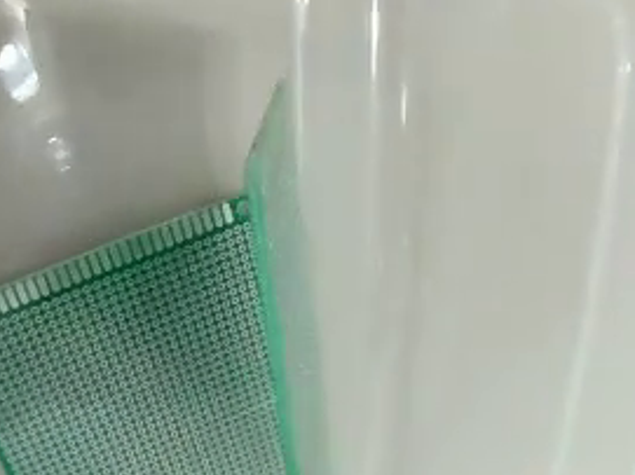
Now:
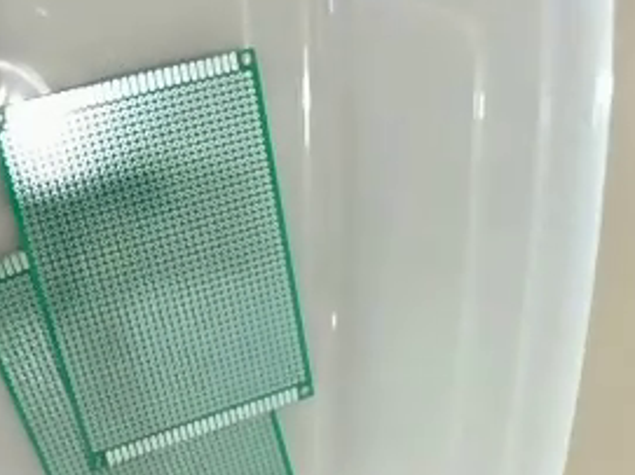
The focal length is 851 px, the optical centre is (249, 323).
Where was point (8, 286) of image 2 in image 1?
out of view
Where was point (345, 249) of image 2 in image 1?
[411, 262]
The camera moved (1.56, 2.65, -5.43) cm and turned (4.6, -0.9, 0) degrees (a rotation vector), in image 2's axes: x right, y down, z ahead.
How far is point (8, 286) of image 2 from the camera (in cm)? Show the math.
Same point in image 1: out of view, so can't triangulate
Depth by eye ~ 24.7 cm
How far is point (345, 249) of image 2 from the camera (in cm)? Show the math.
Same point in image 1: (411, 262)
Lens distortion: small
Corrected for the turn = (411, 262) rotated by (-4.6, 0.9, 0) degrees = (424, 330)
Parallax in y = 330 - 249 = 81 px
Pixels from centre = 330 - 323 = 7 px
Depth = (focal length * move down - pixels from centre * move ahead) / parallax = (851 * 2.65 - 7 * (-5.43)) / 81 = (2255.15 - (-38.01)) / 81 = 2293.16 / 81 = 28.3 cm
